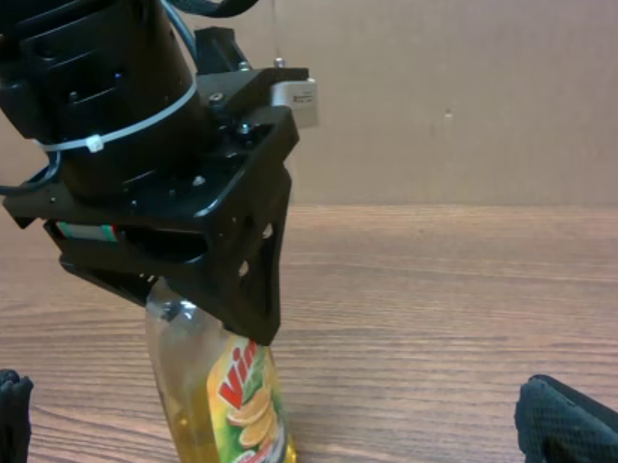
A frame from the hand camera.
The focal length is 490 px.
Which of pixel <357, 228> and pixel <434, 318> is the camera farther from? Reply in plain English.

Pixel <357, 228> is deeper.

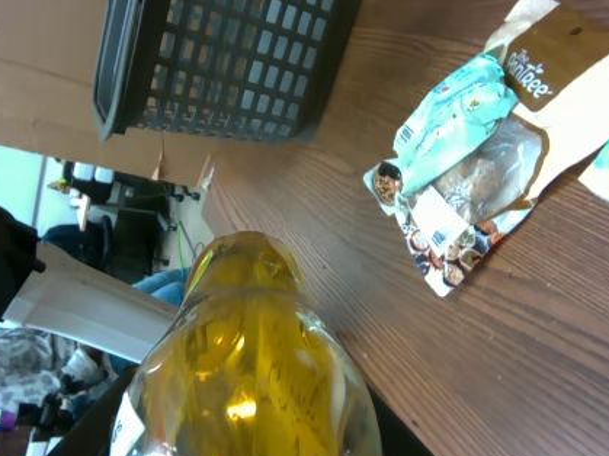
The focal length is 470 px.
Which of pixel <355, 164> and pixel <37, 105> is the camera farther from? Reply in plain English.

Pixel <37, 105> is deeper.

